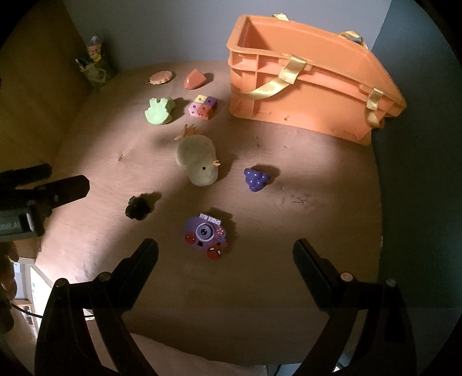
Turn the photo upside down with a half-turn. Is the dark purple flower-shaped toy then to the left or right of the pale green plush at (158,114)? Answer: left
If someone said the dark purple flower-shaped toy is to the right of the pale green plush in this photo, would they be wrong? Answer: no
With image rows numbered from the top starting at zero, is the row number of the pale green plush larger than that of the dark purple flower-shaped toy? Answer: no
